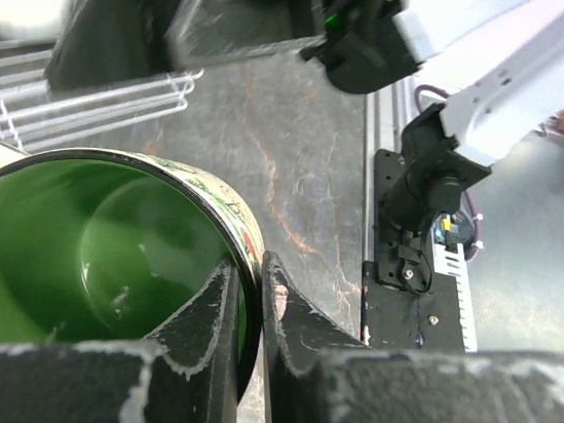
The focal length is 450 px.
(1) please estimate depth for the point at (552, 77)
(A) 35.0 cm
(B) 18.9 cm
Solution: A
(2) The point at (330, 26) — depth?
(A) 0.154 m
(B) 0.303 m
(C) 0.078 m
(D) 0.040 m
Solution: B
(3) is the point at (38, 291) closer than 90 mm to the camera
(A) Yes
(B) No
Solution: B
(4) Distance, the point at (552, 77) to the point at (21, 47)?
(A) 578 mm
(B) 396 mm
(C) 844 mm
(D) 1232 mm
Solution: A
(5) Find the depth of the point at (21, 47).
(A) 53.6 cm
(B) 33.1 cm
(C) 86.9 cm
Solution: A
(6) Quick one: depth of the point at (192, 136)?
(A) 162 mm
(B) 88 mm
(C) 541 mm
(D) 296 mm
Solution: C
